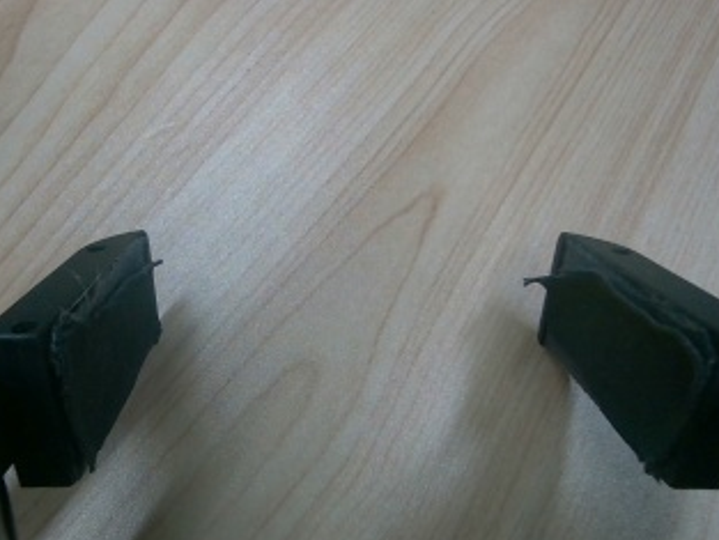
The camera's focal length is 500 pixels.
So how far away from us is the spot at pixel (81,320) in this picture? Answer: About 6.2 cm.
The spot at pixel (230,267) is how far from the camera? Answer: Roughly 10.3 cm.
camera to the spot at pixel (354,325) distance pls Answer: Depth: 10.0 cm.
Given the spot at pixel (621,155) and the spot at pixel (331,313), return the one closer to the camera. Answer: That's the spot at pixel (331,313).
